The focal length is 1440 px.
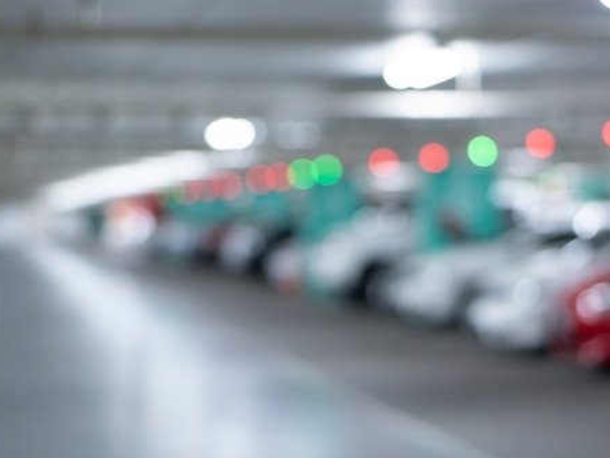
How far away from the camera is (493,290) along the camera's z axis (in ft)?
60.8

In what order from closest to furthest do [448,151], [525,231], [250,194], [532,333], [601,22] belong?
[601,22] → [532,333] → [525,231] → [448,151] → [250,194]

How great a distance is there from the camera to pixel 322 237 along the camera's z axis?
29.5 m

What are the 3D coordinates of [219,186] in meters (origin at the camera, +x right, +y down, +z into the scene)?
(-2.99, -1.48, 49.93)

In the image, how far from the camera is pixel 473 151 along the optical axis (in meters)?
24.9

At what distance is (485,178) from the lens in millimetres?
23960

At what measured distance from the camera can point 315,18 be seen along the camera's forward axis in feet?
42.8

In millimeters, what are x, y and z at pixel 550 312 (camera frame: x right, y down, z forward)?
(2833, 968, 16598)

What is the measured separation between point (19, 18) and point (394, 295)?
1082 cm

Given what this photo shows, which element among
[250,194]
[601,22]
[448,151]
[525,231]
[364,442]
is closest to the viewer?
[364,442]

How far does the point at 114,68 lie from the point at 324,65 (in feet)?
8.32

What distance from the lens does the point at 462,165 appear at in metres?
25.0

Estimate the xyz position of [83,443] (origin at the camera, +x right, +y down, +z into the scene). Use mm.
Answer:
(-1686, 1628, 10909)

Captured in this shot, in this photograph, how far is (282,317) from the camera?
79.8 ft

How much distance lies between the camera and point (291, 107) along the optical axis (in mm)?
21548

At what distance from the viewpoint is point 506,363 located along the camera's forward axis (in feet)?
54.1

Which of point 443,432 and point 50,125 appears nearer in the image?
point 443,432

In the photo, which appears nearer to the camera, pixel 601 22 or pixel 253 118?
pixel 601 22

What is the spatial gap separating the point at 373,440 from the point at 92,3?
13.8ft

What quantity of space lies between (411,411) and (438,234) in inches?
464

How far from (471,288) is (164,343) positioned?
179 inches

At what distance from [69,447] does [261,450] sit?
4.81ft
